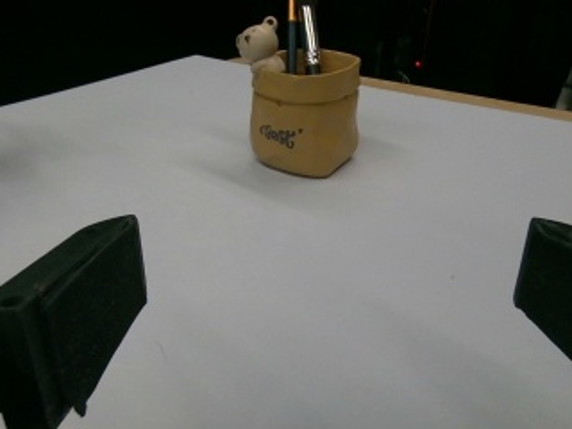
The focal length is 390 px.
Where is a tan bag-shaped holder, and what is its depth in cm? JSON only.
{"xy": [304, 127], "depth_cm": 26.8}
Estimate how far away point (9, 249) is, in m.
0.239
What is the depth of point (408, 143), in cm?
33.6
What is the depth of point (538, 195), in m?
0.260
